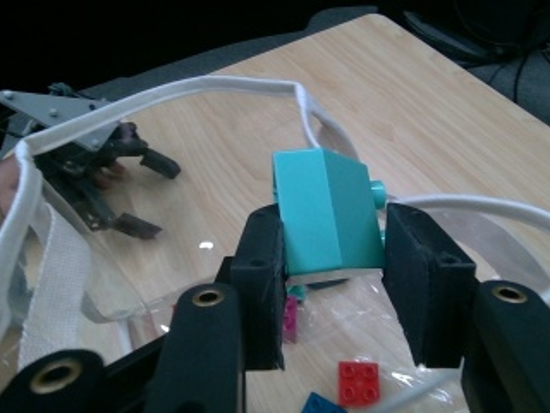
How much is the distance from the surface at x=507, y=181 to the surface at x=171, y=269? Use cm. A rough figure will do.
The 3D distance between the surface at x=507, y=181 and the surface at x=171, y=269 comes to 38 centimetres.
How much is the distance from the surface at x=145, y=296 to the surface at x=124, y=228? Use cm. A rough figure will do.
The 3D distance between the surface at x=145, y=296 and the surface at x=124, y=228 comes to 7 centimetres.
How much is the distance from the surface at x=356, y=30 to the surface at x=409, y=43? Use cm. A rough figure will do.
The 3D distance between the surface at x=356, y=30 and the surface at x=409, y=43 comes to 9 centimetres.
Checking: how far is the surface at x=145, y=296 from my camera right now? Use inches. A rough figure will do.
The surface at x=145, y=296 sits 14 inches from the camera.
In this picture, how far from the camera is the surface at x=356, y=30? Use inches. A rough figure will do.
The surface at x=356, y=30 appears at a camera distance of 23 inches.
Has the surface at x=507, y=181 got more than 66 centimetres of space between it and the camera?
Nope
